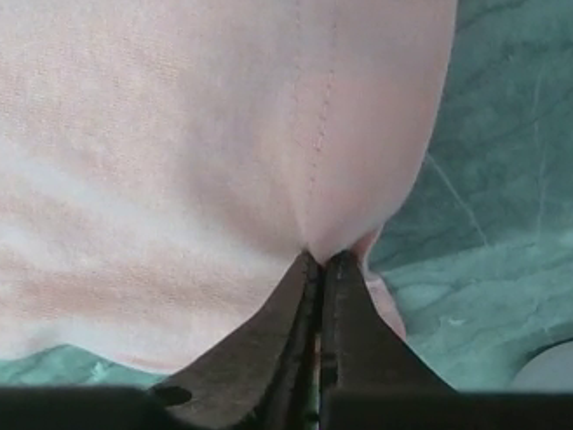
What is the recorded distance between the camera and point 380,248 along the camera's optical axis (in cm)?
14.8

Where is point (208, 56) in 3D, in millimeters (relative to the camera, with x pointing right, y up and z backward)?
(-13, 28, -120)

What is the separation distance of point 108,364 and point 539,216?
0.11 m

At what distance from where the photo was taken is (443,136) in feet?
0.43

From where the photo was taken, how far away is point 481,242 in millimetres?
146

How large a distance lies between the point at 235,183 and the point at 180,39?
30 millimetres

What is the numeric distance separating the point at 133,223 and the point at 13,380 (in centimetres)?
6.7

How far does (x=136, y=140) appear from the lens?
0.425ft

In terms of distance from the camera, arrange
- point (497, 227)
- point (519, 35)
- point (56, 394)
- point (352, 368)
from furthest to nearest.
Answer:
point (497, 227) > point (519, 35) > point (352, 368) > point (56, 394)

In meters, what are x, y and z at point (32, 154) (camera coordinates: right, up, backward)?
(-0.048, 0.012, -0.133)

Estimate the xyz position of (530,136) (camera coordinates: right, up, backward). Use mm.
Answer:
(47, 15, -129)

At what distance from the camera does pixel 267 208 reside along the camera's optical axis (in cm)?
13.7

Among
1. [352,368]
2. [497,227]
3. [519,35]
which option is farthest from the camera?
[497,227]

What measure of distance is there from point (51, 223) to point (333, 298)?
0.209ft

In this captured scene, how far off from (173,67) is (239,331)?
49 mm

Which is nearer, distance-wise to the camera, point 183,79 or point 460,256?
point 183,79

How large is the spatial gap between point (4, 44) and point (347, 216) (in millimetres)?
70

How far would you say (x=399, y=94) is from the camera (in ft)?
0.40

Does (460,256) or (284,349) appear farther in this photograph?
(460,256)

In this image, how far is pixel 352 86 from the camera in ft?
0.40

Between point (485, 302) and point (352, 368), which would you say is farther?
point (485, 302)

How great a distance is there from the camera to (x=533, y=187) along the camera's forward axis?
13.7cm

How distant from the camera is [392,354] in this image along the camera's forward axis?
90 millimetres
